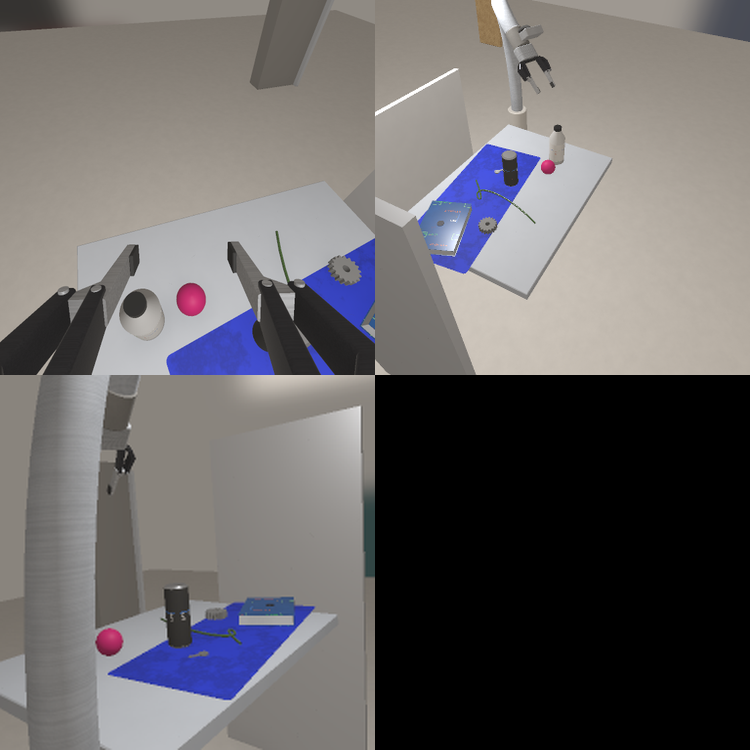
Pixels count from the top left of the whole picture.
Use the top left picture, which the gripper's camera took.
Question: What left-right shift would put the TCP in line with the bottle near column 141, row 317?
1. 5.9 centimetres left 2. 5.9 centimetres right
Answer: 1.

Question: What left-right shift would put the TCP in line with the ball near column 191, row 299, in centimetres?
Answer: 1.2 centimetres right

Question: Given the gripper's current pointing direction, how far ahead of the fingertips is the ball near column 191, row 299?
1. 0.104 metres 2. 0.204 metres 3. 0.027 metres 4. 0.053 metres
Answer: 2.

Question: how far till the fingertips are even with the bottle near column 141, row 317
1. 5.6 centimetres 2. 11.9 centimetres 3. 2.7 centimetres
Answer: 2.

